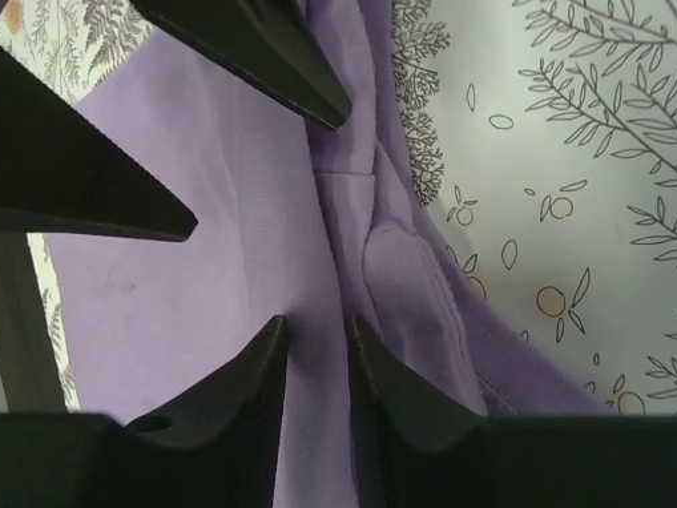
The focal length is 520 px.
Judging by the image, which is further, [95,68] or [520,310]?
[95,68]

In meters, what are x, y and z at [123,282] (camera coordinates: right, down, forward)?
(-0.097, 0.013, 0.230)

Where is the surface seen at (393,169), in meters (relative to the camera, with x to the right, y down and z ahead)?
(0.017, -0.027, 0.167)

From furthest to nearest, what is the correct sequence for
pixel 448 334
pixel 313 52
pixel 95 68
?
pixel 95 68 → pixel 448 334 → pixel 313 52

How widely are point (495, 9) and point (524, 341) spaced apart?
3.78 inches

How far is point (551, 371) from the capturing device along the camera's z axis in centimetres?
15.1

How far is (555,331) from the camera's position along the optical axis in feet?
0.491

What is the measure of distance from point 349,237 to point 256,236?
0.029 metres

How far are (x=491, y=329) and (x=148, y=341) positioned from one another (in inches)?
5.73

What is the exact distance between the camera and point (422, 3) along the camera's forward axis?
0.164 meters

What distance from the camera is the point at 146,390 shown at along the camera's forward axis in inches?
9.07

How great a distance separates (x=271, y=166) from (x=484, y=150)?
0.208ft

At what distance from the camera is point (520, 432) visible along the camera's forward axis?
0.110ft

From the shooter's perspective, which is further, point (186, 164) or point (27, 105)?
point (186, 164)

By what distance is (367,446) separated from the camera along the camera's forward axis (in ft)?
0.301

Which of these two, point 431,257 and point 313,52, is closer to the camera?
point 313,52

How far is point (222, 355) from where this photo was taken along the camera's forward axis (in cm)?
19.8

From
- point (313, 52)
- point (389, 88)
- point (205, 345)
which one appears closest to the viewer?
point (313, 52)

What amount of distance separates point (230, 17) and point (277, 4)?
30mm

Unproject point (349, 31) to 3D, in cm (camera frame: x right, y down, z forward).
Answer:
(0.3, -6.9, 16.3)

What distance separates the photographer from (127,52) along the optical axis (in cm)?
26.8

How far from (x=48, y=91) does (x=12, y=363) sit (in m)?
0.366

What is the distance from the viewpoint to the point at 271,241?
157 mm
